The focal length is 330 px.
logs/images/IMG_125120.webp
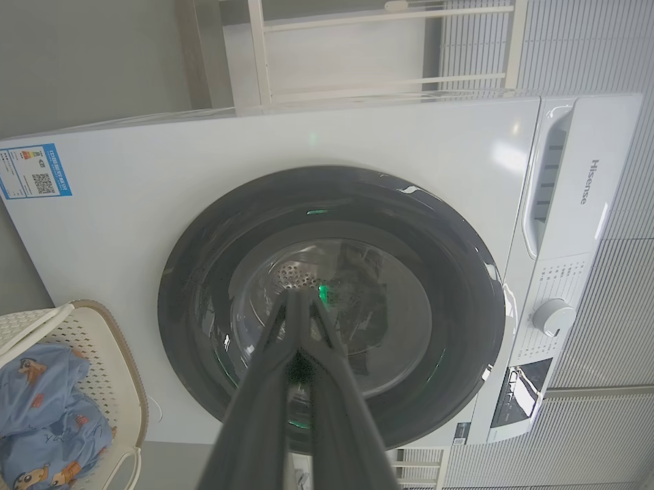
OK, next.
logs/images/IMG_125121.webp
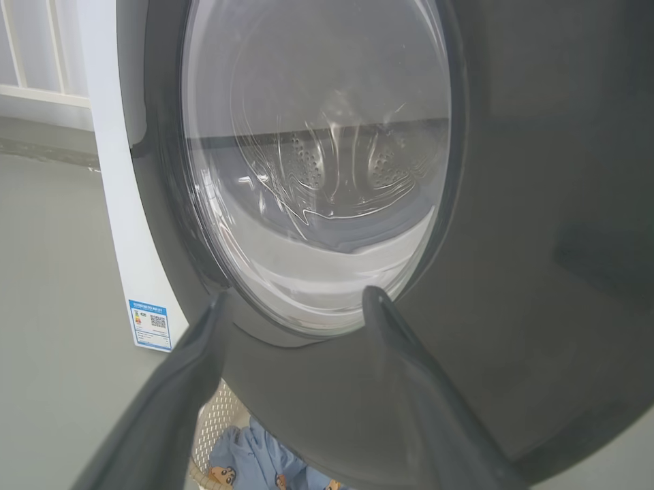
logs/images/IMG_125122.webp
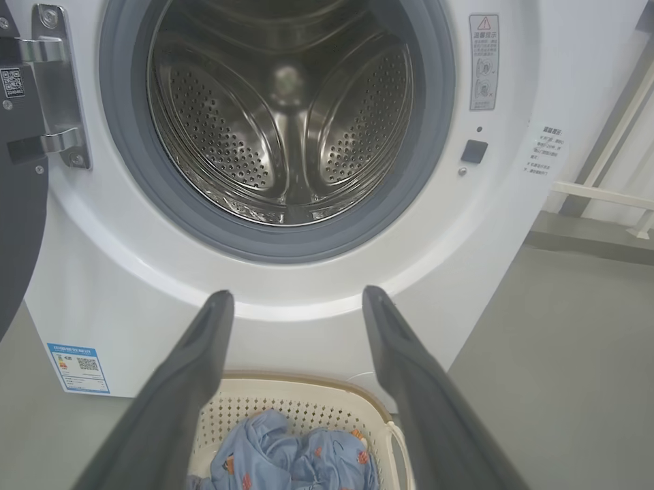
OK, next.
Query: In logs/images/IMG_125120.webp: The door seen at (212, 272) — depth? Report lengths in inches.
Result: about 17.1 inches
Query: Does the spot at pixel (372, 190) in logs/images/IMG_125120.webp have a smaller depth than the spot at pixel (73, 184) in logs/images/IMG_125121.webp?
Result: yes
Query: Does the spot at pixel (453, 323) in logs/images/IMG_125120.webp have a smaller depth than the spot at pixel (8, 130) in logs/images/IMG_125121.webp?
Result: yes
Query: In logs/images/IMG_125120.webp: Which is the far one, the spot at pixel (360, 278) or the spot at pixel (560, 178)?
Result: the spot at pixel (360, 278)
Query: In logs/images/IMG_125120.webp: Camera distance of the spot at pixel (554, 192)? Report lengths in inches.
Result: about 16.7 inches
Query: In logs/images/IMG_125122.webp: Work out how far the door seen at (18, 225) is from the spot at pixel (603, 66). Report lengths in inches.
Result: about 21.0 inches
